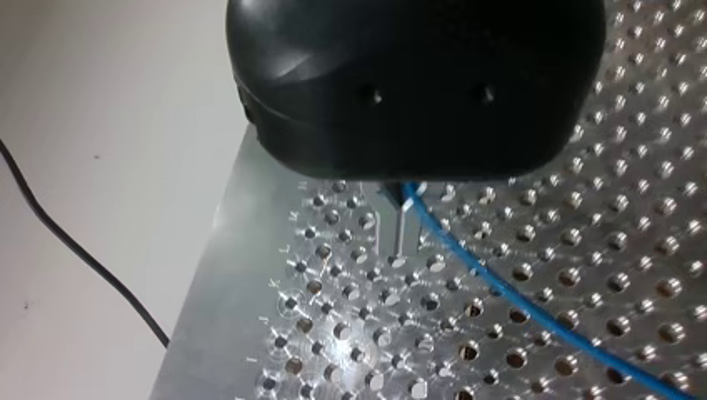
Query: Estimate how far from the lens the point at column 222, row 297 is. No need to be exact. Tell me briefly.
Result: Roughly 11 inches from the viewpoint.
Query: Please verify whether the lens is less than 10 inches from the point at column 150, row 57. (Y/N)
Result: N
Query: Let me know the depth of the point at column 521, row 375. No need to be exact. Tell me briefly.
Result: I'd estimate 9 inches.
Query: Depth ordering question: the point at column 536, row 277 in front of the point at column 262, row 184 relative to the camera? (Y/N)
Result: Y
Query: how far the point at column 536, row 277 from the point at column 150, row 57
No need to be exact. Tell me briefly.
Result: Estimated: 13 inches.
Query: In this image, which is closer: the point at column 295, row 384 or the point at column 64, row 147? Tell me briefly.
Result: The point at column 295, row 384.
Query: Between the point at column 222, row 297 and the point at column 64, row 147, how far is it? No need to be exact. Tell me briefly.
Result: Looks like 7 inches.
